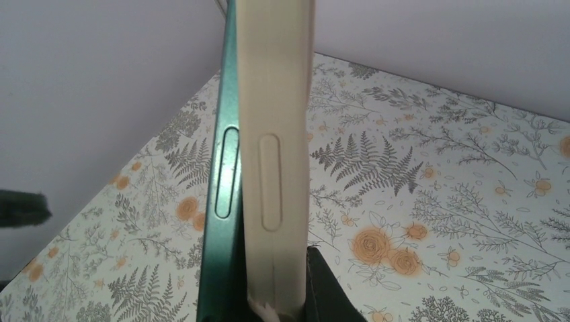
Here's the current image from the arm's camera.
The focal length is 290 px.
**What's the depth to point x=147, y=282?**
Around 419 millimetres.

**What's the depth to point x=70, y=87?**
Around 496 millimetres.

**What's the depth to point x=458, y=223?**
Around 330 millimetres.

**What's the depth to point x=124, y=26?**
Around 514 millimetres.

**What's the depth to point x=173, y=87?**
Around 631 millimetres.

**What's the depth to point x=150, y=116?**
Around 622 millimetres.

